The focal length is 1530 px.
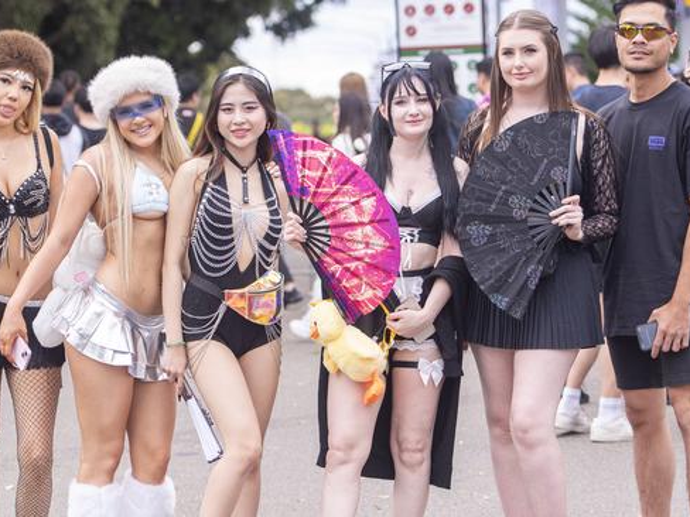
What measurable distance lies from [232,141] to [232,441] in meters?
1.09

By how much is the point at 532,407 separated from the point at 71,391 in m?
5.76

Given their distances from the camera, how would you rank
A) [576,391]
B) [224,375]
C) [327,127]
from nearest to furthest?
1. [224,375]
2. [576,391]
3. [327,127]

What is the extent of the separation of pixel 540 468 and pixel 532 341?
454 millimetres

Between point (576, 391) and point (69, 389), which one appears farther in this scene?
point (69, 389)

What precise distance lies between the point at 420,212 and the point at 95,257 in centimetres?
122

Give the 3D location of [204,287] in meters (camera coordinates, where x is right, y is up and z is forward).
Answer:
(-0.51, -0.10, 5.52)

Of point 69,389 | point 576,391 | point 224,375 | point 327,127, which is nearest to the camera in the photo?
point 224,375

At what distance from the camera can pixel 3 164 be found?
5862 millimetres

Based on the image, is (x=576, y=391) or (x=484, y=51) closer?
(x=576, y=391)

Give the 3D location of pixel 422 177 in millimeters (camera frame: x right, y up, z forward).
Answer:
(283, 299, 5638)

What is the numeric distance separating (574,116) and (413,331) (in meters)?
0.97

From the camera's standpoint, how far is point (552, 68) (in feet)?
18.3

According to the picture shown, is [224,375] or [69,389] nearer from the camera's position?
[224,375]

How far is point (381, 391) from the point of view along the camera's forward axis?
5.44 meters

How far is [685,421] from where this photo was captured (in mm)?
5821

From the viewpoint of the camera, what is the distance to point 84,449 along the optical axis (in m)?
5.73

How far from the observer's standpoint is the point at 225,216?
5510mm

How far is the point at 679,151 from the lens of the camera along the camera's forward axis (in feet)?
18.5

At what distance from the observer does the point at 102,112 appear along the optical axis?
18.8 feet

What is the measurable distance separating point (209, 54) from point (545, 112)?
24369 millimetres

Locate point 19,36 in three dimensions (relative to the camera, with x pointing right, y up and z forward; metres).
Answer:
(-1.28, 0.87, 6.00)

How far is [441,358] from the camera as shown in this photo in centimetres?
558
